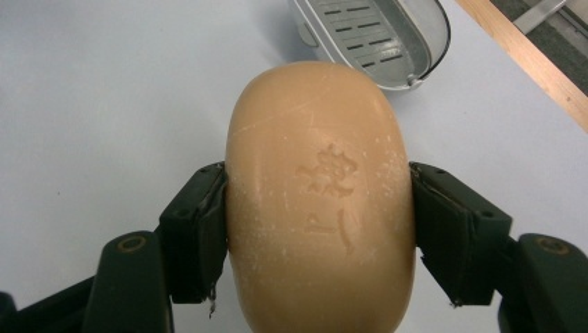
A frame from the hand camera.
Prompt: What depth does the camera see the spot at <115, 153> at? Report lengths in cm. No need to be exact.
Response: It's 21 centimeters away.

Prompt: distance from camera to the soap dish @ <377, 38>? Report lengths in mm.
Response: Close to 228 millimeters.

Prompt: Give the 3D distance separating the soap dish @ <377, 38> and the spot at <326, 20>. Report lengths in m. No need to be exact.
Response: 0.05 meters or so.

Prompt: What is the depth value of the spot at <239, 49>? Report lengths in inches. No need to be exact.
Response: Looks like 10 inches.

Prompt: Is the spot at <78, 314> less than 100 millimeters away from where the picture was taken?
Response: Yes.

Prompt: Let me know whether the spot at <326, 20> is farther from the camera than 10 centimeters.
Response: Yes.

